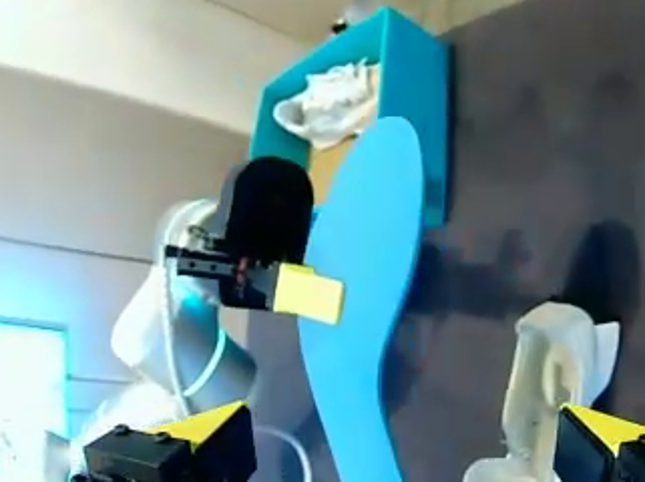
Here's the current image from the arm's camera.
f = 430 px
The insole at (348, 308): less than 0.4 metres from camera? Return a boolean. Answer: true
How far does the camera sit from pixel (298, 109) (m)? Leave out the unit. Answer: 0.761
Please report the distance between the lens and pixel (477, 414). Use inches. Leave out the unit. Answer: 18.8
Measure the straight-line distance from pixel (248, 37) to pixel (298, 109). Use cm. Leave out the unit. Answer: 154.2
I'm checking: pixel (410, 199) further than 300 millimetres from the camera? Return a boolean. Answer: false
